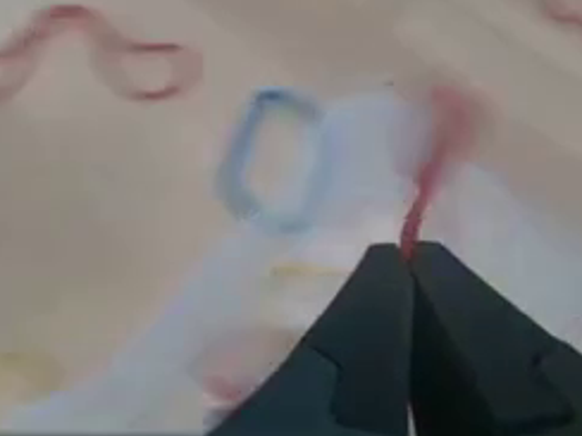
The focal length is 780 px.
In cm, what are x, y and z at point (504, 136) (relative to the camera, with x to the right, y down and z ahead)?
(9.9, -3.8, 35.5)

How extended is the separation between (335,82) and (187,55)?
0.076 meters

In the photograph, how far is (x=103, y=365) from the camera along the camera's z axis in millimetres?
349

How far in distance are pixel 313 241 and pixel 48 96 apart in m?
0.153

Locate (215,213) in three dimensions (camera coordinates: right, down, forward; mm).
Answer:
(-35, -3, 362)

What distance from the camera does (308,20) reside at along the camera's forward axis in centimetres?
38.3

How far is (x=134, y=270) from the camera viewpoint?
0.359m

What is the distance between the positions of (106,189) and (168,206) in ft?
0.105

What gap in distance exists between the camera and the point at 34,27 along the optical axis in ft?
1.307

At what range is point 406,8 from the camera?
378 mm

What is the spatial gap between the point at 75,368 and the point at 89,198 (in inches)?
3.08

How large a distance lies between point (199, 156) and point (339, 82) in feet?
0.250

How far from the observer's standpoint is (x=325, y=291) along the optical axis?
345 millimetres

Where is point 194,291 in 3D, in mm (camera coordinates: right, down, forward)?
(-43, 33, 353)

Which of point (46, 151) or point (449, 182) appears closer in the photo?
point (449, 182)

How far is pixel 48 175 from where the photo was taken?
0.376 metres

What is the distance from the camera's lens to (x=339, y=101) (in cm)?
36.9

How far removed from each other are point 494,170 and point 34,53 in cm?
23.6

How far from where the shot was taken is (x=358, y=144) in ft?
1.190
